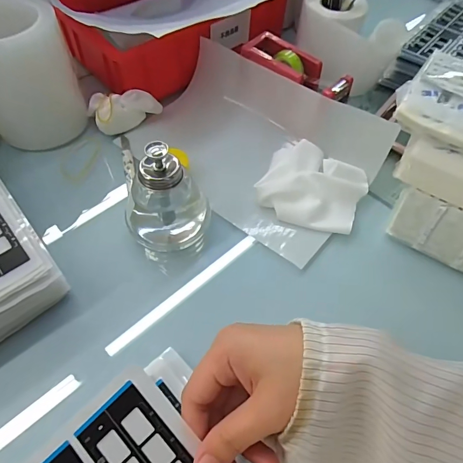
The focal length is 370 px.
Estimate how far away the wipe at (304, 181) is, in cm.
39.8
